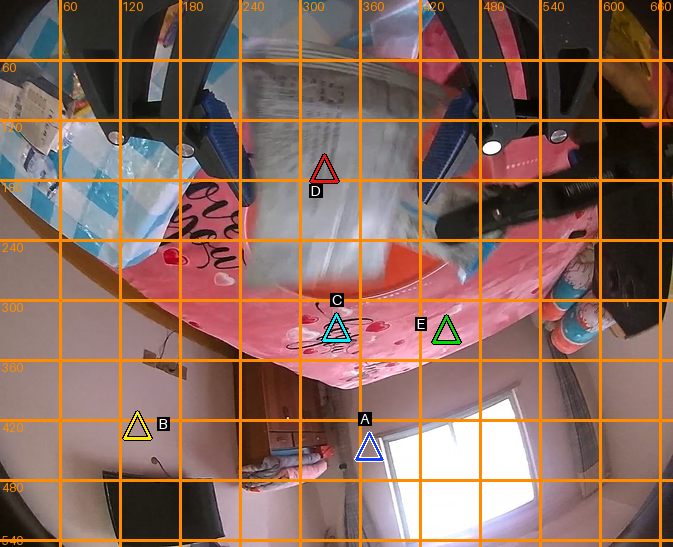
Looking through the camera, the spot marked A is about 2100 millimeters away.
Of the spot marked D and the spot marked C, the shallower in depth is the spot marked D.
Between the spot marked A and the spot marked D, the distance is 2713 millimeters.
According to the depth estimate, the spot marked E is 1078 millimeters from the camera.
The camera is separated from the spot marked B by 880 millimeters.
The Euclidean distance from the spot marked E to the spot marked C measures 577 millimeters.
